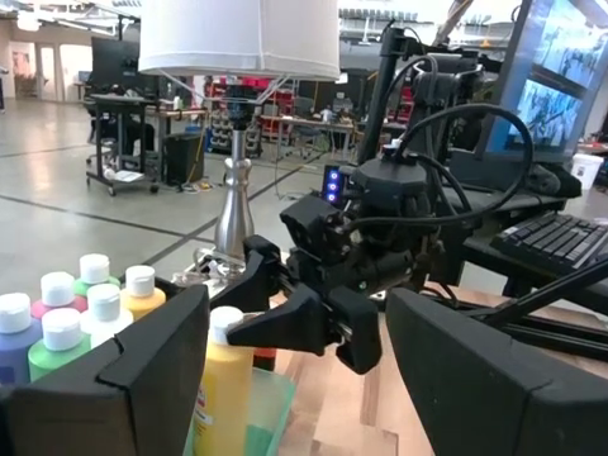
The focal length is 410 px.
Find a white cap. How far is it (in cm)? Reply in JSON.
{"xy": [9, 304], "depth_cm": 32.1}
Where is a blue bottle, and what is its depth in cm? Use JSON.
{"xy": [6, 340], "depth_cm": 31.7}
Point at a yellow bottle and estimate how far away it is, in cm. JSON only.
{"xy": [223, 398], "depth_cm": 33.7}
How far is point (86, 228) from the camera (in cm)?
325.5
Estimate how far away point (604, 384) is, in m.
0.06
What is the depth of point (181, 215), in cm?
372.6
